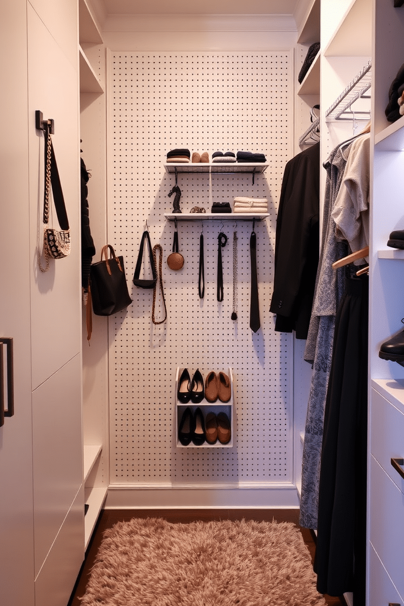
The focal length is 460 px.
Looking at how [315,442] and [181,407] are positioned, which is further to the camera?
[181,407]

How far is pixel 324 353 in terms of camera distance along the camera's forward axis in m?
2.03

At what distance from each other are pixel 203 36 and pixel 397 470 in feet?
8.63

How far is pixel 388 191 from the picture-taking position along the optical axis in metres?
1.48

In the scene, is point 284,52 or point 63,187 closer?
point 63,187

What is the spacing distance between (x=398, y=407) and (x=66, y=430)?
132 cm

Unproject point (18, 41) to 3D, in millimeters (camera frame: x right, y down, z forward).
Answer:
(-550, -785, 1377)

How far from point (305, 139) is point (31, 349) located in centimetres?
204

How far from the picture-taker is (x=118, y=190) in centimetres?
285

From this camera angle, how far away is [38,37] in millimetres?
1559

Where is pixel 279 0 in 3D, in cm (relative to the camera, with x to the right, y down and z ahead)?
(44, -172, 260)

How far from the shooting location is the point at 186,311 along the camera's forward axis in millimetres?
2899

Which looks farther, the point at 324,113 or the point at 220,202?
the point at 220,202

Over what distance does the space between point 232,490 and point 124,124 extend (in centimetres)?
236

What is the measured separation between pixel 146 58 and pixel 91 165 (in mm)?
729

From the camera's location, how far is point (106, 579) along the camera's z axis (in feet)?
7.11

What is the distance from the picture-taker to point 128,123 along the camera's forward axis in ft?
9.23

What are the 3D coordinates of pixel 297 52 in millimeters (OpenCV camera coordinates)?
(585, -1530, 2785)

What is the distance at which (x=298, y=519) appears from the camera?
2779 mm

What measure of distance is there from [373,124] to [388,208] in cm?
27

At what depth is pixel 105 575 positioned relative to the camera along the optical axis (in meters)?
2.20
